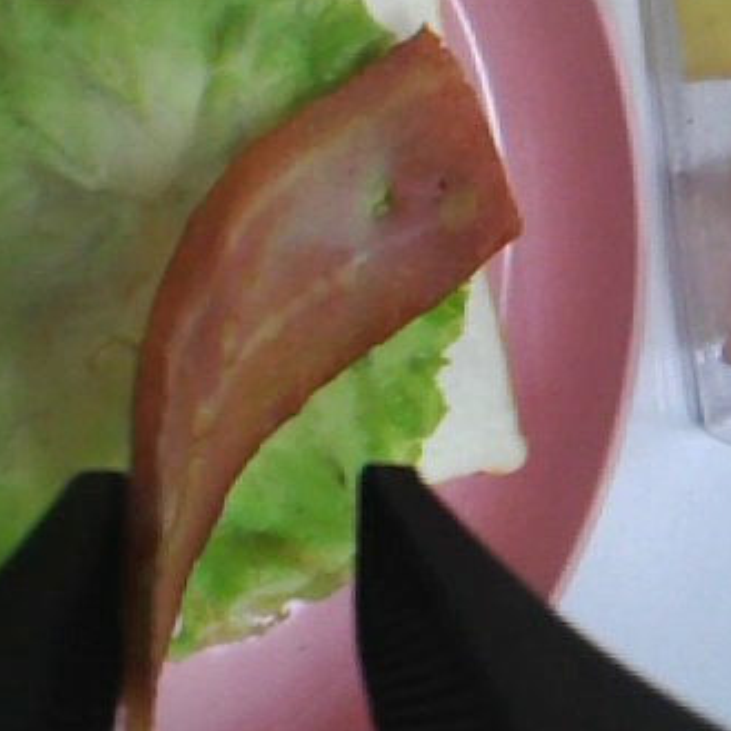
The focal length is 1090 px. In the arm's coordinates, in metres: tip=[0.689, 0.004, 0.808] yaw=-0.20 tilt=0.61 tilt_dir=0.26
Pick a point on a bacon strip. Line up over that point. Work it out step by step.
Bacon strip: pixel (309, 249)
Where the gripper would land: (65, 447)
Offset right in the image ≈ 0.035 m
Offset up in the image ≈ 0.029 m
Image right, in the arm's axes = (cos(yaw), sin(yaw)) = (cos(-0.20), sin(-0.20)) = (0.980, -0.199)
Image up, in the arm's axes = (-sin(yaw), cos(yaw)) = (0.199, 0.980)
Move = offset right × image right + offset up × image up = 0.035 × (0.980, -0.199) + 0.029 × (0.199, 0.980) = (0.040, 0.021) m
New position = tip + move = (0.689, 0.004) + (0.040, 0.021) = (0.729, 0.025) m
Length of the move = √(0.040² + 0.021²) = 0.045 m
Already lined up (within 0.02 m)? 0.045 ≥ 0.02, so no
